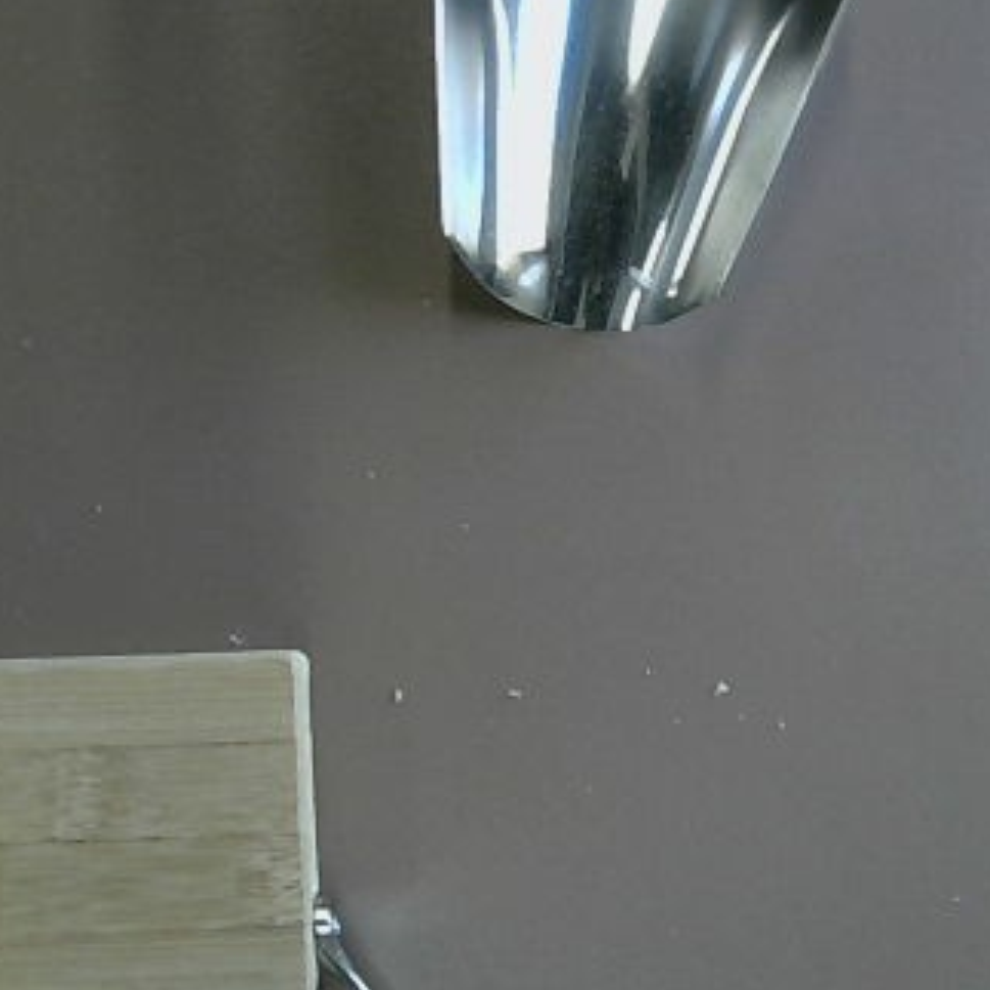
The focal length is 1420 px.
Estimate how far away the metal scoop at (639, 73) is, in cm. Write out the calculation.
Physical span ≈ 8.8 cm
Endpoints: (436, 73), (816, 73)
Span in the image = 816 - 436 = 380 px
Distance from the camera = focal length * physical span / span in the image = 1420 * 8.8 / 380 = 32.9 cm
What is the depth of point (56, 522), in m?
0.354
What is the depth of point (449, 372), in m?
0.355
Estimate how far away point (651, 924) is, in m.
0.360
